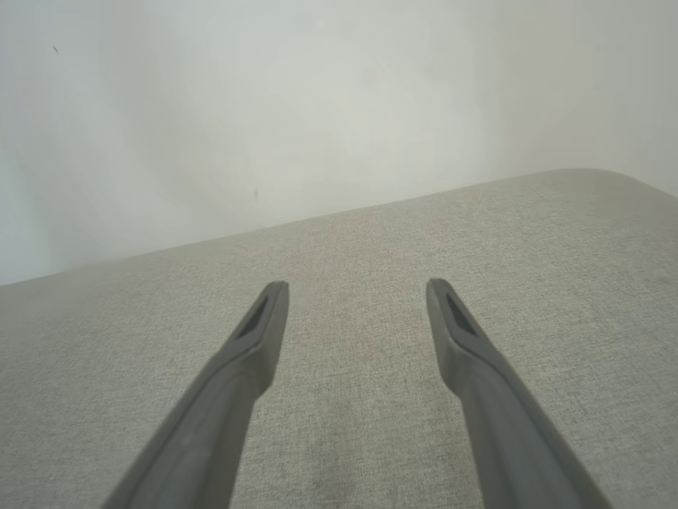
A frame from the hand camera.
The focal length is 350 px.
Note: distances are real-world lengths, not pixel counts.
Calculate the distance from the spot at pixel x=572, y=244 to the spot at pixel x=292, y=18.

approx. 43.1 centimeters

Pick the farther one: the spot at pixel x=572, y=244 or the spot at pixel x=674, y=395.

the spot at pixel x=572, y=244

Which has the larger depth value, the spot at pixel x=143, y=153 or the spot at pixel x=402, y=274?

the spot at pixel x=143, y=153

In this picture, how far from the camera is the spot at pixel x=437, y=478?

approx. 13.7 centimeters

